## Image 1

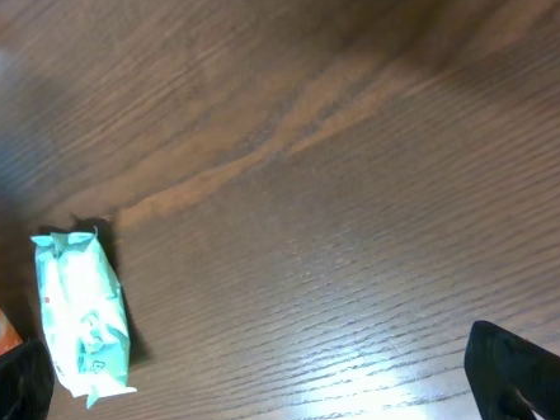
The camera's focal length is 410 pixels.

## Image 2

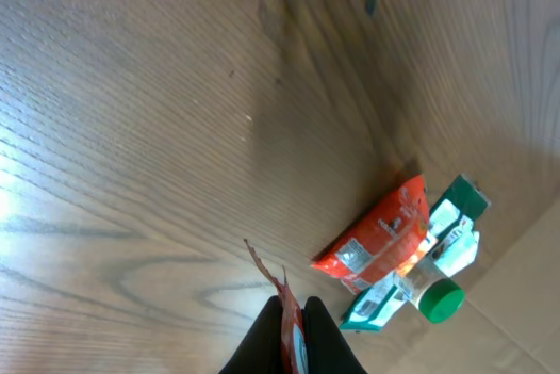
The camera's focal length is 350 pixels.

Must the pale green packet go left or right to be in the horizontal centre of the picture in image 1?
right
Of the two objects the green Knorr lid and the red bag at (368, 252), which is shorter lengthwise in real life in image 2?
green Knorr lid
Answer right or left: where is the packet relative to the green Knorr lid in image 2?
left
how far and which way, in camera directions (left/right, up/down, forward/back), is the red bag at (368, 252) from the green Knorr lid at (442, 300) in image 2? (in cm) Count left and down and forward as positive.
[+12, -8, -7]
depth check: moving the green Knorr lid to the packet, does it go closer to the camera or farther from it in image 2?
closer
